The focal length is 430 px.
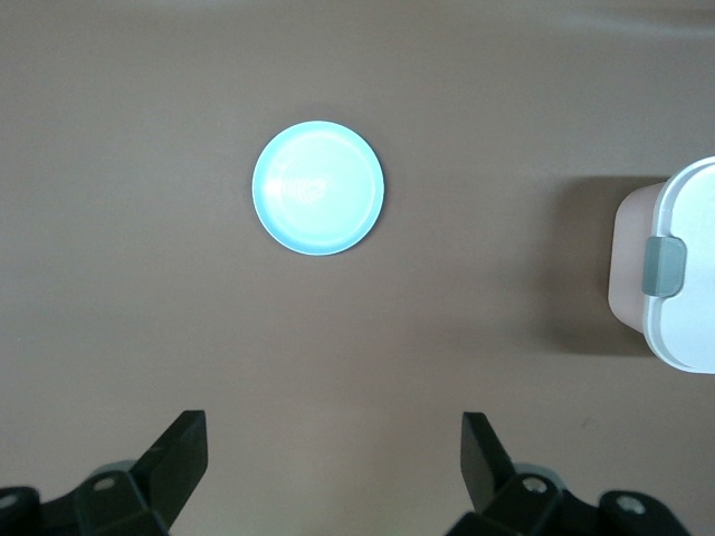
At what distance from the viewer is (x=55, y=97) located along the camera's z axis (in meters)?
0.63

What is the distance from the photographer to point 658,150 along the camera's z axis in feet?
1.95

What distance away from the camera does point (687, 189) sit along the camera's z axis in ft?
1.48

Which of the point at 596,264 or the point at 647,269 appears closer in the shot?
the point at 647,269

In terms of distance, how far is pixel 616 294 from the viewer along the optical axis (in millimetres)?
589

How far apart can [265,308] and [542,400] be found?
43.8 centimetres

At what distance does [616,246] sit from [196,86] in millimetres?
631

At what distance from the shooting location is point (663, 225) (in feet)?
1.52

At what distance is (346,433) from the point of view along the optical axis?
2.196 ft

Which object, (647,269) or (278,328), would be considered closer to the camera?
(647,269)

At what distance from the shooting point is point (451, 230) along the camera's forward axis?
2.042ft

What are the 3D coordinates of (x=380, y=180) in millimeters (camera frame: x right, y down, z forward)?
(27, -129, 606)

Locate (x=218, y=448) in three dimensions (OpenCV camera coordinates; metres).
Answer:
(-0.226, 0.279, 0.683)

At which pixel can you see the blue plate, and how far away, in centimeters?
(318, 187), 61.6 centimeters

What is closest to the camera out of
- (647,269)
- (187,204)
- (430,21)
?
(647,269)

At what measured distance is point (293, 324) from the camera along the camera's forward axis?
651 mm

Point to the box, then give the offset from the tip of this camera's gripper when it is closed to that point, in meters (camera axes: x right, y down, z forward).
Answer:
(670, 268), offset (0.343, -0.067, 0.296)

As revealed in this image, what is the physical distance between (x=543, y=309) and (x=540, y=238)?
0.10 meters

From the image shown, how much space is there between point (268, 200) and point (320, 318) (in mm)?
189
